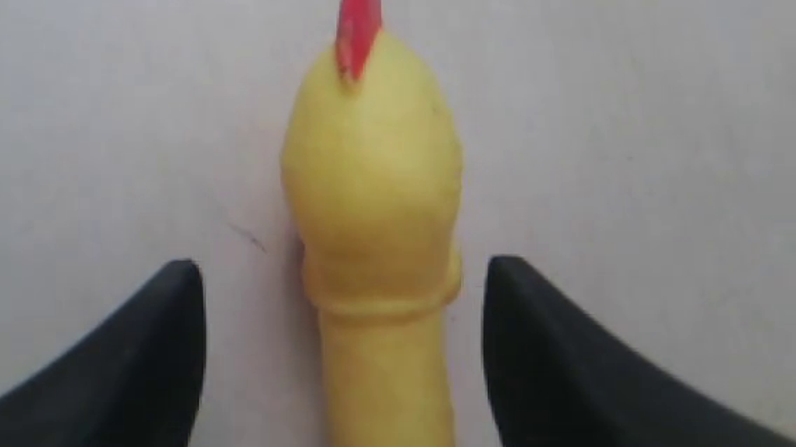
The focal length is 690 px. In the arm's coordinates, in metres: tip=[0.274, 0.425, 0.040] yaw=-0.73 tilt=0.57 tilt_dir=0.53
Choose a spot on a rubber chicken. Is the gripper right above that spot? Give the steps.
Rubber chicken: pixel (373, 152)
Where the gripper would land: (327, 300)
Offset right in the image ≈ 0.005 m
Offset up in the image ≈ 0.027 m
Image right, in the arm's axes = (cos(yaw), sin(yaw)) = (cos(-0.73), sin(-0.73)) = (0.745, -0.667)
Image up, in the arm's axes = (-sin(yaw), cos(yaw)) = (0.667, 0.745)
Move = offset right * image right + offset up * image up = 0.005 * (0.745, -0.667) + 0.027 * (0.667, 0.745) = (0.022, 0.017) m
New position = tip + move = (0.274, 0.425) + (0.022, 0.017) = (0.296, 0.442) m
Distance to move = sqrt(0.022^2 + 0.017^2) = 0.028 m
Lined up (within 0.02 m)? 0.028 >= 0.02, so no
